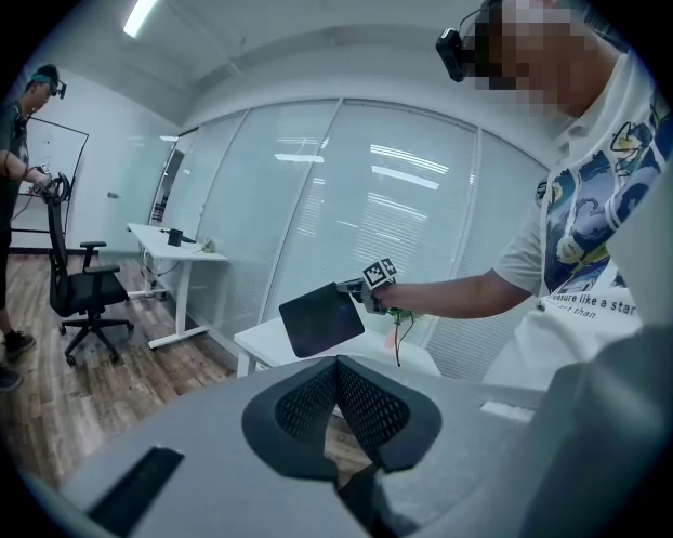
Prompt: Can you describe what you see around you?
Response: I'm in an office-like room with a wood-look floor, white tables and a wall of glass panels. A person close by on the right is holding out a flat dark object, and another person stands on the left by a black office chair. Both people are wearing devices on their heads.

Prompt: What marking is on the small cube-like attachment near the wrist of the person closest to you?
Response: It has black-and-white square marker patterns on it.

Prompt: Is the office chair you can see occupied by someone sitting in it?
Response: No, nobody is sitting in the chair.

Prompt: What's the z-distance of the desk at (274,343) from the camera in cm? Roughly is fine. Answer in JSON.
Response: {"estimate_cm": 53}

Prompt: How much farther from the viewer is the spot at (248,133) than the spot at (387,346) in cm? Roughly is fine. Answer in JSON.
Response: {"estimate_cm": 50}

